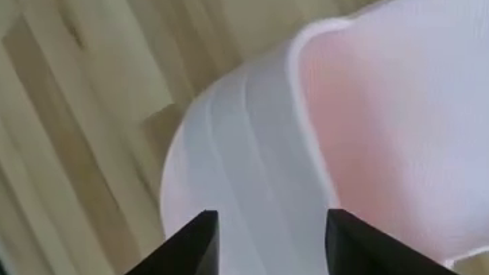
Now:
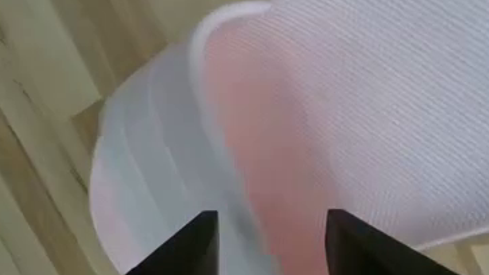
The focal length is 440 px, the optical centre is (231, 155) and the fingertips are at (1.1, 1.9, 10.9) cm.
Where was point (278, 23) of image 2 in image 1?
[360, 39]
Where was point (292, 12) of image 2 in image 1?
[375, 29]
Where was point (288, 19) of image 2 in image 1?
[371, 35]
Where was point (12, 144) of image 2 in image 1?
[79, 144]
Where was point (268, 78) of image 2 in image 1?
[346, 89]
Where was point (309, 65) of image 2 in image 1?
[385, 77]
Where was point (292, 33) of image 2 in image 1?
[373, 48]
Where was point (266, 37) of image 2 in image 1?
[349, 51]
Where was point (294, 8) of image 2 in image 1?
[377, 25]
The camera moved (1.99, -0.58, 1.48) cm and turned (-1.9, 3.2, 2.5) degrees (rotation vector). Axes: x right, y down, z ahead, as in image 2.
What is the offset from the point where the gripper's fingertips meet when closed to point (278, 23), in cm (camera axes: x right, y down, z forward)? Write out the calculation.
Match in image 1: (360, 39)
Lens distortion: small
Without the rotation = (360, 39) rotated by (1.9, -3.2, -2.5) degrees = (329, 20)
Disparity in x = 329 - 278 = 51 px
Pixels from centre = 329 - 231 = 98 px
Depth = (focal length · move right - pixels from centre · move ahead) / disparity = (440 · 1.99 - 98 · 1.48) / 51 = (875.6 - 145.04) / 51 = 730.56 / 51 = 14.3 cm
Right of the camera = (x - centre x) · depth / focal length = (278 - 231) · 14.3 / 440 = 1.5 cm
Down from the camera = (y - centre y) · depth / focal length = (23 - 155) · 14.3 / 440 = -4.3 cm
Offset = (right, down, depth) - fingertips = (1.5, -4.3, 14.3) - (1.1, 1.9, 10.9) = (0.4, -6.2, 3.4) cm
Between the fingers? no
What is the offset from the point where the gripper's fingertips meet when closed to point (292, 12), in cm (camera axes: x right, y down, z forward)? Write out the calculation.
Match in image 1: (375, 29)
Lens distortion: small
Without the rotation = (375, 29) rotated by (1.9, -3.2, -2.5) degrees = (344, 10)
Disparity in x = 344 - 292 = 52 px
Pixels from centre = 344 - 231 = 113 px
Depth = (focal length · move right - pixels from centre · move ahead) / disparity = (440 · 1.99 - 113 · 1.48) / 52 = (875.6 - 167.24) / 52 = 708.36 / 52 = 13.6 cm
Right of the camera = (x - centre x) · depth / focal length = (292 - 231) · 13.6 / 440 = 1.9 cm
Down from the camera = (y - centre y) · depth / focal length = (12 - 155) · 13.6 / 440 = -4.4 cm
Offset = (right, down, depth) - fingertips = (1.9, -4.4, 13.6) - (1.1, 1.9, 10.9) = (0.8, -6.3, 2.7) cm
Between the fingers? no
